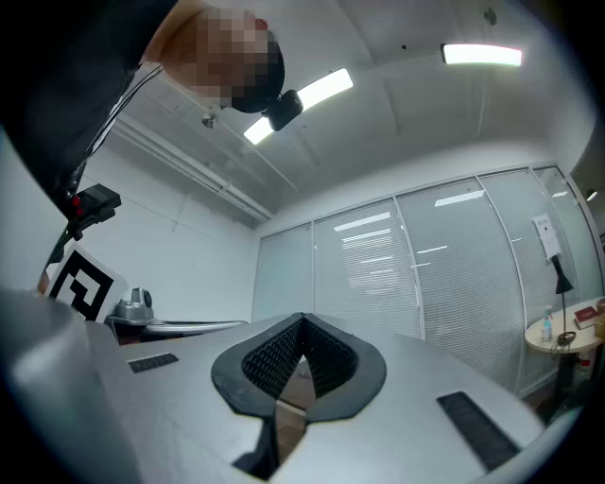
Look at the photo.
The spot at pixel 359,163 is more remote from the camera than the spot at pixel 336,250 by 25cm.
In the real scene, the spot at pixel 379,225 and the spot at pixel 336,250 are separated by 55cm, point to point.
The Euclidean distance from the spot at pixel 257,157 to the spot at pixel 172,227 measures 171cm.
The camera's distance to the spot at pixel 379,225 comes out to 141cm.
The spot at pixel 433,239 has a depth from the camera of 105cm.
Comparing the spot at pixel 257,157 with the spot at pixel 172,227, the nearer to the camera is the spot at pixel 172,227.
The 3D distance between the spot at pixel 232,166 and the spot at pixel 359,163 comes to 211cm.
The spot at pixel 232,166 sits 220cm from the camera.
